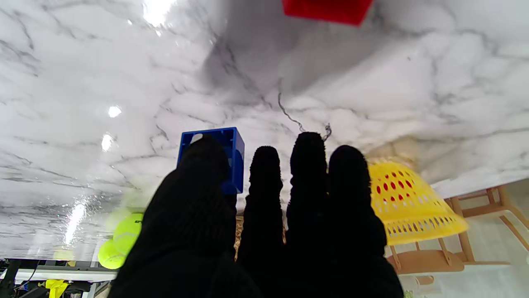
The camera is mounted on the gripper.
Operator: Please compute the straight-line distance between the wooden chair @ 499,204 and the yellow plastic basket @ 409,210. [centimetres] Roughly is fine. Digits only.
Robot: 63
